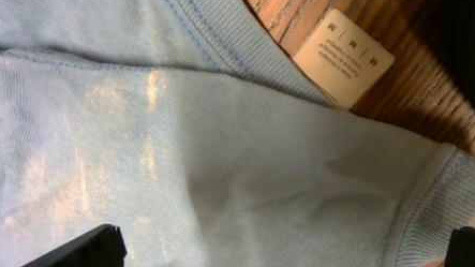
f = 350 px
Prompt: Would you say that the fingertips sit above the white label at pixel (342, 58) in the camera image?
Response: No.

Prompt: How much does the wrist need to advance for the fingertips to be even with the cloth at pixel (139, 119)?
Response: 4.8 cm.

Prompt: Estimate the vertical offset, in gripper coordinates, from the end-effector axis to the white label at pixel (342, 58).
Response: 4.1 cm up.

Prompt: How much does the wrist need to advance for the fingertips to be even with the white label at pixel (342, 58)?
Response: 4.0 cm.

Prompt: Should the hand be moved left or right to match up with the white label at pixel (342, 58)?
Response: Right.

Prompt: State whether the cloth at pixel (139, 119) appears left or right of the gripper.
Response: Left.

